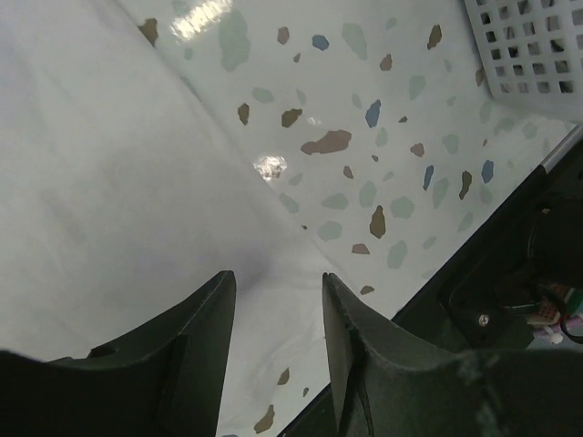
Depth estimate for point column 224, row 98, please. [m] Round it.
0.17 meters

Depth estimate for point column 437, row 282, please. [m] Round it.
0.25 meters

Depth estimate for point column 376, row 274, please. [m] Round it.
0.23 meters

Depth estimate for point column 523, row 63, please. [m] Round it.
0.19 meters

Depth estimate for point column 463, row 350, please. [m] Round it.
0.27 meters

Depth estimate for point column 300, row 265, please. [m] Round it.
0.21 meters

